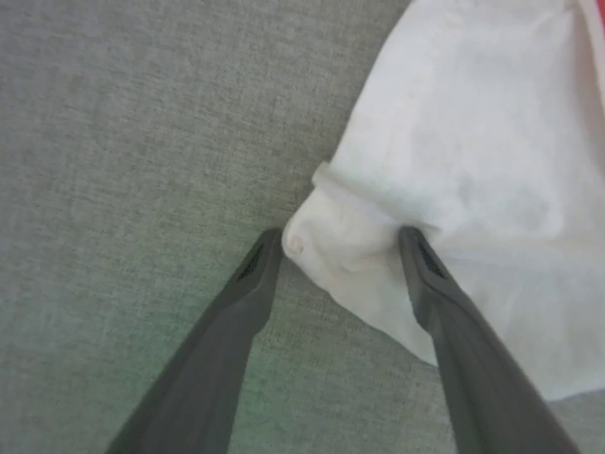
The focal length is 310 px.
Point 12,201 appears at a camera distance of 0.097 m.
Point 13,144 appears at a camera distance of 0.096 m.
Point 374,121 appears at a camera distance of 0.091 m.
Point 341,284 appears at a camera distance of 0.097 m.
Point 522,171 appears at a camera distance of 0.093 m.
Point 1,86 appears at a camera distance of 0.094 m.
